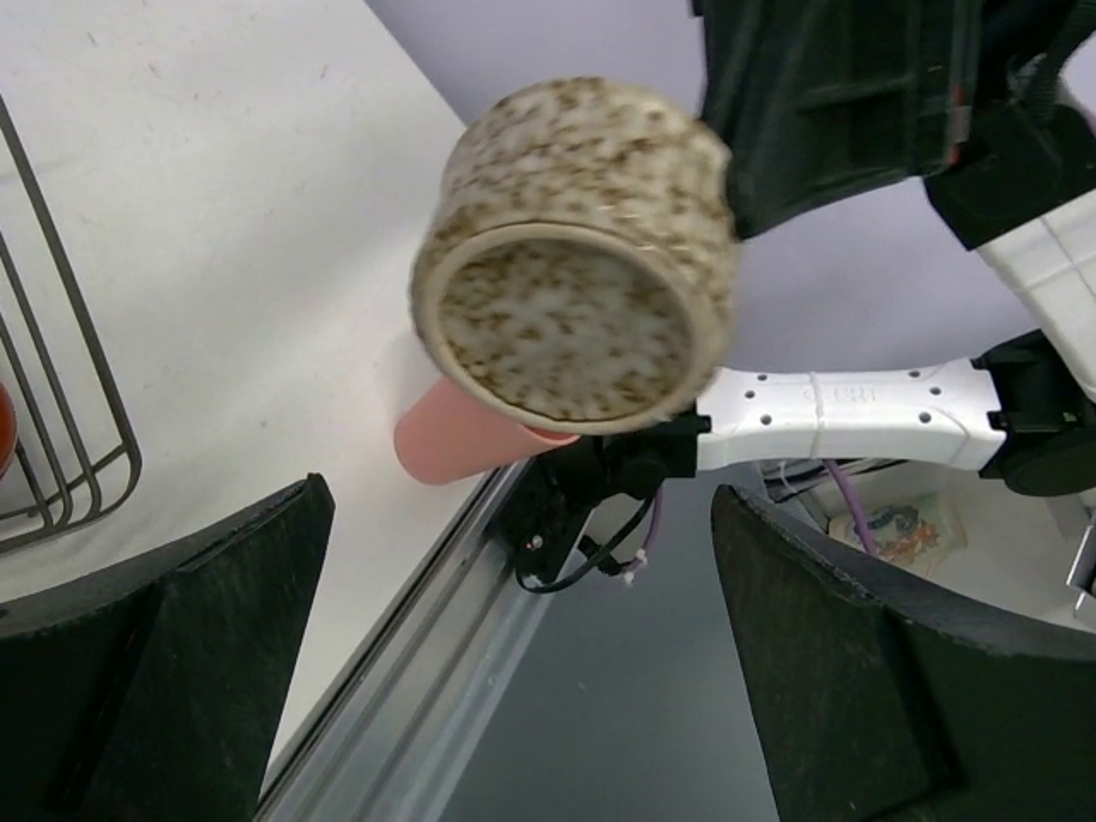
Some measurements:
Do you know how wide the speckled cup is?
55 mm
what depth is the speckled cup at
121 mm
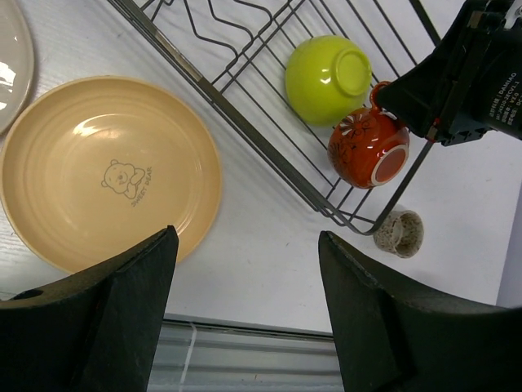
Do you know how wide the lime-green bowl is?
99 mm
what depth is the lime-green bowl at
351 mm
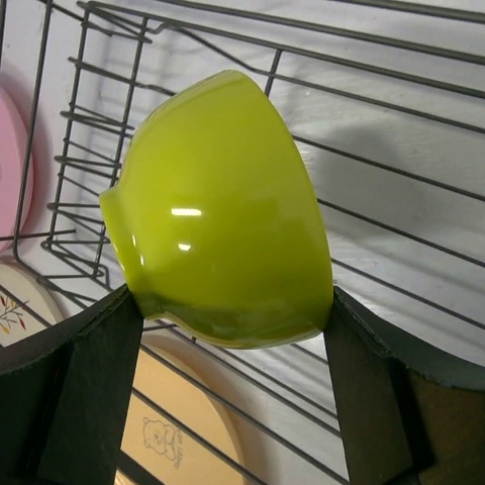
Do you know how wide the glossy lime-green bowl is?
63 mm
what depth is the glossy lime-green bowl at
112 mm
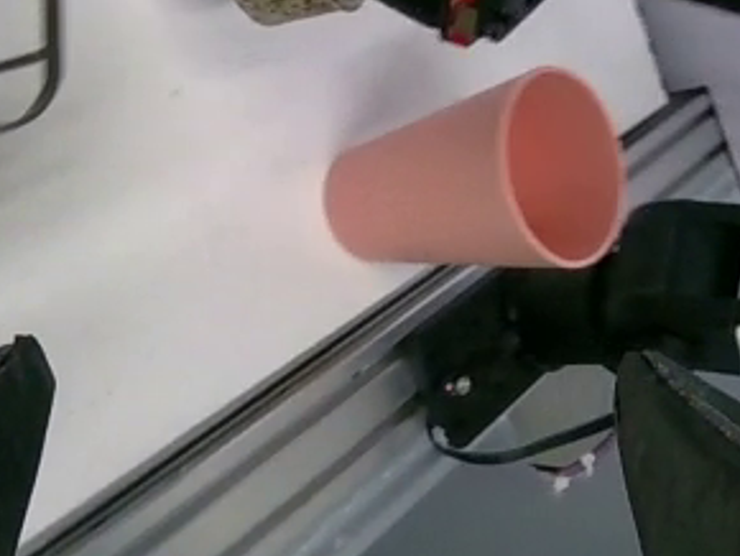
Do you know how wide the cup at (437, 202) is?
75 mm
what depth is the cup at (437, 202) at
440 mm
